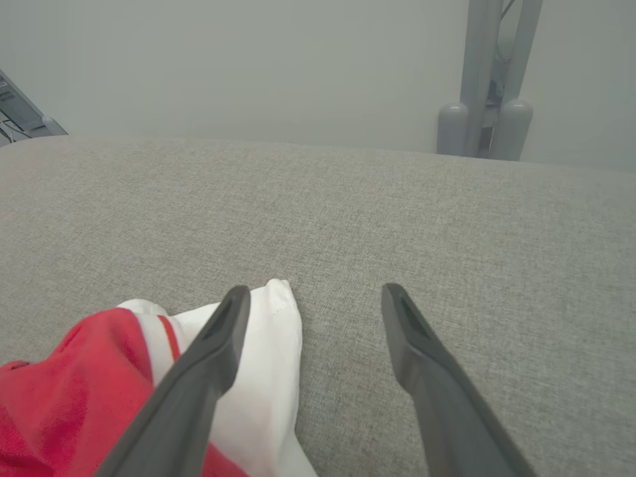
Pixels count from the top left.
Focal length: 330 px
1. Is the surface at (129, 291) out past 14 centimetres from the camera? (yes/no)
yes
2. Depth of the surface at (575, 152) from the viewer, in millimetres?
about 448 millimetres
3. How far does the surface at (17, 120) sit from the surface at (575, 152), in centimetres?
about 170 centimetres
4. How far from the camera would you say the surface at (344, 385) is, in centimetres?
about 13 centimetres
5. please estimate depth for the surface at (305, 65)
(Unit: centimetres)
about 49 centimetres
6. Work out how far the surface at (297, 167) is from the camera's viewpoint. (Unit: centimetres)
about 25 centimetres
